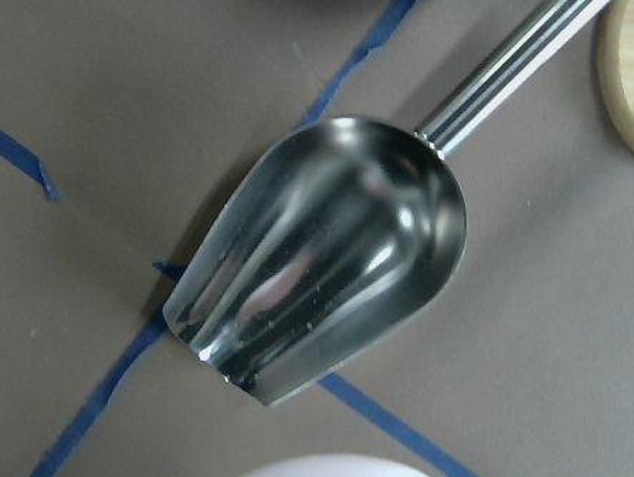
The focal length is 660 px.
Prompt: Measure the straight-line distance from the spot at x=504, y=293 to the spot at x=31, y=118.
Options: 14 cm | 25 cm
Response: 25 cm

Prompt: I want to know how far the spot at x=440, y=375 is from the spot at x=12, y=4.
Options: 27 cm | 14 cm
Response: 27 cm

Prompt: Is the camera more than 20 cm away from the spot at x=31, y=118?
Options: No | Yes
Response: Yes

Prompt: Distance of the spot at x=351, y=256 relative to the spot at x=416, y=127?
Options: 4 cm | 7 cm
Response: 7 cm

Prompt: distance from camera to the spot at x=12, y=4?
Options: 47 cm | 76 cm | 29 cm | 18 cm
Response: 29 cm

Prompt: depth of the spot at x=630, y=85
Options: 129 cm | 16 cm | 32 cm | 64 cm
Response: 32 cm

Prompt: Estimate how far from the lens the spot at x=504, y=293 is.
Options: 64 cm | 34 cm | 122 cm
Response: 34 cm

Prompt: Tell me how far into the scene the spot at x=351, y=256 sits, measured from the camera.
Options: 7 cm | 30 cm | 14 cm
Response: 30 cm

